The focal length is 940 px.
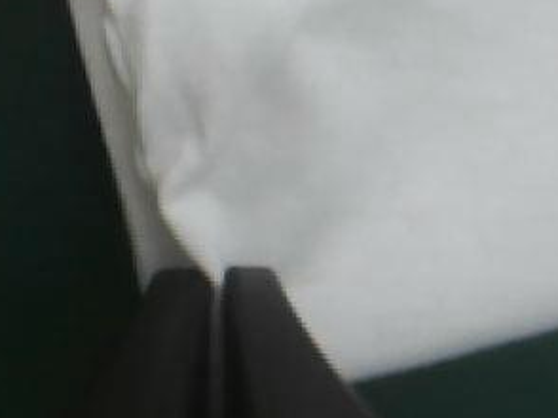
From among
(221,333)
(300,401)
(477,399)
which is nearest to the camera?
(300,401)

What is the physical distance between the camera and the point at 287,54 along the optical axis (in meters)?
0.140

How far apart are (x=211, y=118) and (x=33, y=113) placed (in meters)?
0.028

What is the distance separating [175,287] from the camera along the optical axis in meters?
0.110

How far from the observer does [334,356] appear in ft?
0.481

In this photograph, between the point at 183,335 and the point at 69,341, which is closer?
the point at 183,335

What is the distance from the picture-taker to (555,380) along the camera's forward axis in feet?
0.530

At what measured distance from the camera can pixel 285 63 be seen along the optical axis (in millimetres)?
140

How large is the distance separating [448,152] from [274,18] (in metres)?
0.035

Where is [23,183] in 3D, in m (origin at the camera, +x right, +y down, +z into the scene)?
(-0.039, -0.004, 0.142)

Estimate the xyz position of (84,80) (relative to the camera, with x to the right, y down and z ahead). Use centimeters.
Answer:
(-3.0, -2.0, 14.1)

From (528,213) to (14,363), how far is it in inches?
3.30

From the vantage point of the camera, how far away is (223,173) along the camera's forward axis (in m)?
0.140

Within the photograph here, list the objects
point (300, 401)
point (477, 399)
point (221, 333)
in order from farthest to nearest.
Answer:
1. point (477, 399)
2. point (221, 333)
3. point (300, 401)

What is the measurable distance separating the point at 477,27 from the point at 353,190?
33mm

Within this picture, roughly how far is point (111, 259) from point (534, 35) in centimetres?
7.6

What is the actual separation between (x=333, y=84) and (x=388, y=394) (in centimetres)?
5.1

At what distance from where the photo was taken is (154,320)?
0.332 ft

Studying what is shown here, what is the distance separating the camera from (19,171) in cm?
14.2

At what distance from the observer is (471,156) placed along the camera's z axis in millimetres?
151

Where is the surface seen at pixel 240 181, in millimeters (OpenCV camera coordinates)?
(-6, -4, 141)

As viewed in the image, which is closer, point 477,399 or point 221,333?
point 221,333
